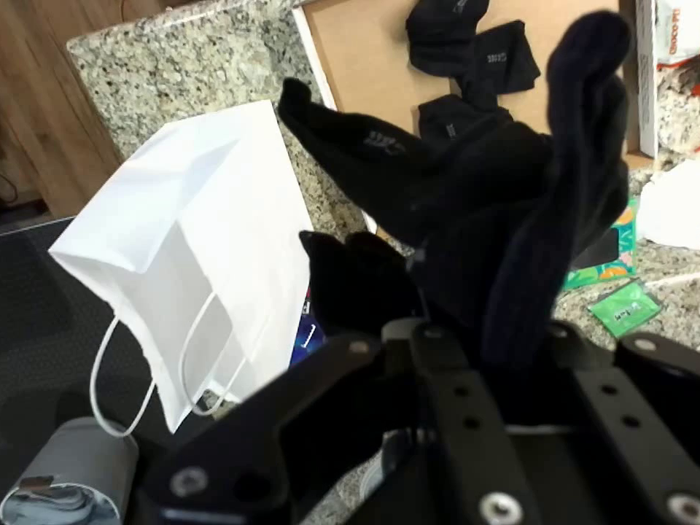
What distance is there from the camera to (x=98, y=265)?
1.503 ft

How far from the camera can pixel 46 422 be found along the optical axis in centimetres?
220.5

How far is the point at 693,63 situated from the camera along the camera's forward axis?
680 mm

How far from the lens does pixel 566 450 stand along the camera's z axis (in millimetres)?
91

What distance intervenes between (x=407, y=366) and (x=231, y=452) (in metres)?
0.045

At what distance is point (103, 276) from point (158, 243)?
0.059 meters

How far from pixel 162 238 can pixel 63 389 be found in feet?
6.516

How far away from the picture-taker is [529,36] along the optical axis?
2.171 feet

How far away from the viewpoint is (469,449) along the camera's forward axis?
82 mm

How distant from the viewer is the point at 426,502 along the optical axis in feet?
0.265

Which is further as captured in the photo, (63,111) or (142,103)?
(63,111)

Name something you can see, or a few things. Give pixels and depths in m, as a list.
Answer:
- green packet (623, 308): 0.734 m

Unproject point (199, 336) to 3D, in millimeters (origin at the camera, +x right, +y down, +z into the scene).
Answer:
(-162, 80, 584)

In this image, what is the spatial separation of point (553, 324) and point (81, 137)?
1.777 meters

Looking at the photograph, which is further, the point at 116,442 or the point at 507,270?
the point at 116,442

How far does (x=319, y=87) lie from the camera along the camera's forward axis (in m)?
0.669

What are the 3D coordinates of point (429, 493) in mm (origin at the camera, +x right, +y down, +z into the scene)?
(12, 36, 82)

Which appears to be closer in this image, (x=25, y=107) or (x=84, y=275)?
(x=84, y=275)
